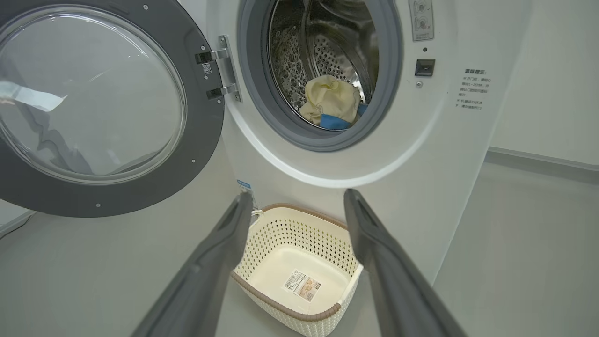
Question: What's the range from the camera to point (232, 215) (mm)?
Answer: 88 millimetres.

Question: Let me know the depth of point (422, 104). [mm]
Answer: 311 millimetres.

Question: Say which is nearer to the lens: point (107, 98) or point (361, 112).
Answer: Point (107, 98).

Question: Tell which is farther away: point (81, 167) or point (303, 187).
Answer: Point (303, 187).

Question: Between point (81, 167) and point (303, 187), how far is it (mm)?
Answer: 408 millimetres.

